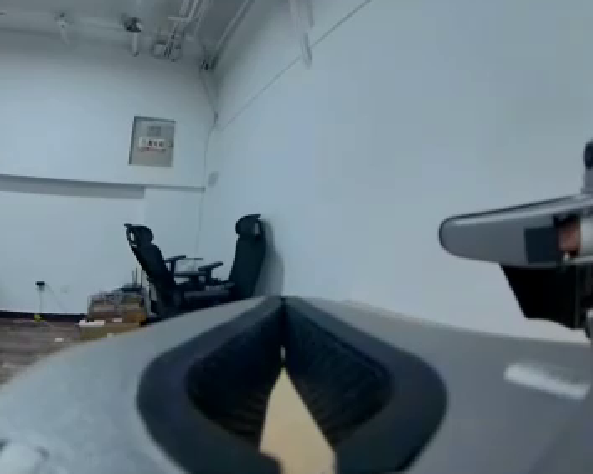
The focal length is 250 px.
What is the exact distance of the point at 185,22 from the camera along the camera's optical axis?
65.84 inches

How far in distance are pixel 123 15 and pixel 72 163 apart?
1547 mm

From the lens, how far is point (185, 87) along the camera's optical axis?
228.3 cm

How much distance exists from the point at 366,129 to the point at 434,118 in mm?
306

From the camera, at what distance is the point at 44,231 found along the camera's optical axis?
68.75 inches

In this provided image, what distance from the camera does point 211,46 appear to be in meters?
2.055

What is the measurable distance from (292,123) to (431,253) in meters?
1.042

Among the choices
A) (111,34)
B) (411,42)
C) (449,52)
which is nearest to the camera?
(449,52)

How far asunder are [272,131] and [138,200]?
5.315 ft

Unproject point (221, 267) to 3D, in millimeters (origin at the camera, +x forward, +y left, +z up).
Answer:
(2263, 663, -287)

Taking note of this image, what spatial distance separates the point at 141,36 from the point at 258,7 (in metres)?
1.274

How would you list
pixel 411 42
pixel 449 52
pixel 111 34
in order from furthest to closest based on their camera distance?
pixel 111 34 > pixel 411 42 > pixel 449 52

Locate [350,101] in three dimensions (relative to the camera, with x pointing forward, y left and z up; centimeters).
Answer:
(103.0, -26.1, 60.3)

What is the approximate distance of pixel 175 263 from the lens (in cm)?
226.1

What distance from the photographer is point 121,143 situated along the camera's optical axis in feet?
6.570

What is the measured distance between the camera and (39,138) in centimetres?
152.9

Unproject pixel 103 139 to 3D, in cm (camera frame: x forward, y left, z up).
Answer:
(189.3, 186.0, 85.0)

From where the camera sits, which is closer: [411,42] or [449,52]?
[449,52]

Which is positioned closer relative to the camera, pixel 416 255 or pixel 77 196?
pixel 416 255

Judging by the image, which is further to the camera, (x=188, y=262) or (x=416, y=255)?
(x=188, y=262)

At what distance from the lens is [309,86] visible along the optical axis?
124.1 centimetres

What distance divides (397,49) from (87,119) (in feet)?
8.657

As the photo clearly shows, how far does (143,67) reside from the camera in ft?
6.487
